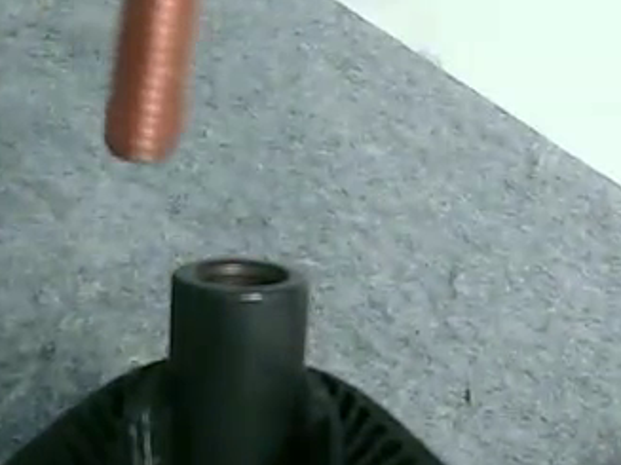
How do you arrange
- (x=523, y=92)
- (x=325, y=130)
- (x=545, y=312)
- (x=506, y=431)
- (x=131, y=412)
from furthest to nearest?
(x=523, y=92), (x=325, y=130), (x=545, y=312), (x=506, y=431), (x=131, y=412)

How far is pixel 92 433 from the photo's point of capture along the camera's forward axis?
0.333ft

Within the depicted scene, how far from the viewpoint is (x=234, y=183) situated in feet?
1.10

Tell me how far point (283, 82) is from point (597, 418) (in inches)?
8.04

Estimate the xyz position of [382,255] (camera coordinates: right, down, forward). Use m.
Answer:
(0.028, 0.009, 0.338)

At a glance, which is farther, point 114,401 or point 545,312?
point 545,312

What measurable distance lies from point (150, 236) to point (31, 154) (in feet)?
0.18

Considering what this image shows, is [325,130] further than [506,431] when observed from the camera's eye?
Yes

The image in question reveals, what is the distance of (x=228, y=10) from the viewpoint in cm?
44.2

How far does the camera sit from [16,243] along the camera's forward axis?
0.883 feet

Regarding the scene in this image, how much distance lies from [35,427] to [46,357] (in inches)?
0.93

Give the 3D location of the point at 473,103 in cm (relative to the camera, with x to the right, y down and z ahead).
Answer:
(8.8, -7.0, 46.6)

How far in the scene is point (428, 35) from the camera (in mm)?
483

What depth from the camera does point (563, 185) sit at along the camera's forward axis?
434 mm

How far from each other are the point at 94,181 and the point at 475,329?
0.15 m

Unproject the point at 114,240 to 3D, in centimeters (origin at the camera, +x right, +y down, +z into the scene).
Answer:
(-6.6, 0.3, 28.7)

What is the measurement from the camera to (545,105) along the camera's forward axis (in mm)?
464

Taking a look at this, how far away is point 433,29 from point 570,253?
6.24 inches

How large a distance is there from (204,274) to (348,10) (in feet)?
1.34

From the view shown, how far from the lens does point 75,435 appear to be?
10.0cm

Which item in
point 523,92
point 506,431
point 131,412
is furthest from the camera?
point 523,92

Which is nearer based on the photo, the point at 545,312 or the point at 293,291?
the point at 293,291

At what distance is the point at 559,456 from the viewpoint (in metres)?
0.29
